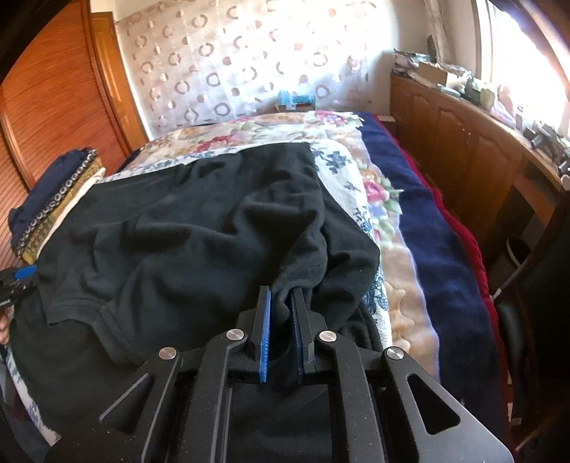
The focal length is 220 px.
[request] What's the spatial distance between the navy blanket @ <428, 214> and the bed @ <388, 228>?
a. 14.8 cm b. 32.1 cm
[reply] a
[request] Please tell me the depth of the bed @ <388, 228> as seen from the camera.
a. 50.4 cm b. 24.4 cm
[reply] a
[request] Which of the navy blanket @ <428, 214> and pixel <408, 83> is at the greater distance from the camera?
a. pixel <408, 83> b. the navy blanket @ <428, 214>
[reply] a
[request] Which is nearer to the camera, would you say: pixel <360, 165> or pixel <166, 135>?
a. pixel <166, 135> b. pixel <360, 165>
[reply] b
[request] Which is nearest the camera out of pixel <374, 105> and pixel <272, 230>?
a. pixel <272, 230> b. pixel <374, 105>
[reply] a
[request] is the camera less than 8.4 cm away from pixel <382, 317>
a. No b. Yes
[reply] a
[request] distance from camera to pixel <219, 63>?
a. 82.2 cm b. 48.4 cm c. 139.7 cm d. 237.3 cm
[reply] c
